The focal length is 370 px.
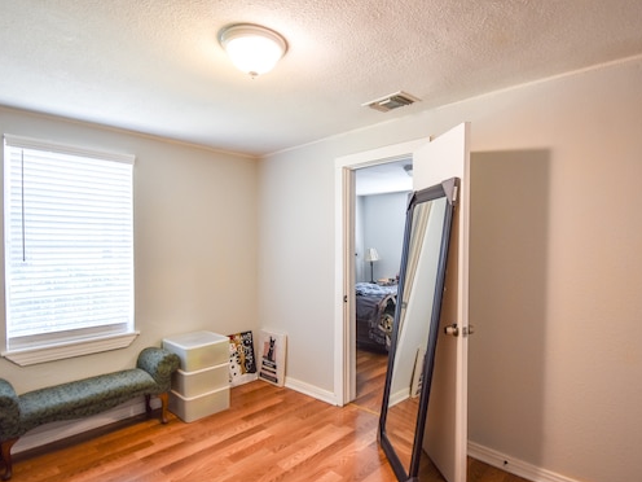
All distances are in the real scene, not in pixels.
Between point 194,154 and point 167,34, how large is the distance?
76.6 inches

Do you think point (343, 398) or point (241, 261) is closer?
point (343, 398)

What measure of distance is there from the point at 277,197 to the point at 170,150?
1036mm

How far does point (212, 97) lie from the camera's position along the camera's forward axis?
239cm

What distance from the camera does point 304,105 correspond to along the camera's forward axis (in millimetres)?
2505

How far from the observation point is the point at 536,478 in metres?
2.05

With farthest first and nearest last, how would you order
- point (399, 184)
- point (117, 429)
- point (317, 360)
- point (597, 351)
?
point (399, 184) > point (317, 360) > point (117, 429) > point (597, 351)

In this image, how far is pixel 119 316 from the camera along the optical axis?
10.1 ft

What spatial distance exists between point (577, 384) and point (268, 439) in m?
2.00

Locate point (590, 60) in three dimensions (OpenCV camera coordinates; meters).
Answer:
(1.34, -0.89, 1.84)

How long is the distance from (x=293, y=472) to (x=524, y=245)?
6.34 feet

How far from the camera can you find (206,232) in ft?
11.9

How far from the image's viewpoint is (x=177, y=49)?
1808 millimetres

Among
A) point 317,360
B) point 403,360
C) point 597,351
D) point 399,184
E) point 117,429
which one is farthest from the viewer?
point 399,184

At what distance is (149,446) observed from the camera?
2605 millimetres

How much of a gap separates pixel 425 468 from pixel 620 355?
127 centimetres

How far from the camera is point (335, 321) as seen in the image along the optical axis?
322 cm

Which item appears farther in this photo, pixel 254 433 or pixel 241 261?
pixel 241 261

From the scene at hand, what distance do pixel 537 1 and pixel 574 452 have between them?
2.18 metres

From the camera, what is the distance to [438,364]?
2157 millimetres

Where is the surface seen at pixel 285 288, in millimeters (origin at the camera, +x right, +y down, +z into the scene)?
(-344, 471, 3697)

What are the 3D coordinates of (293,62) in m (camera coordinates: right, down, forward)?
(-0.13, -0.89, 1.92)

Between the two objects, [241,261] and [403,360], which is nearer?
[403,360]
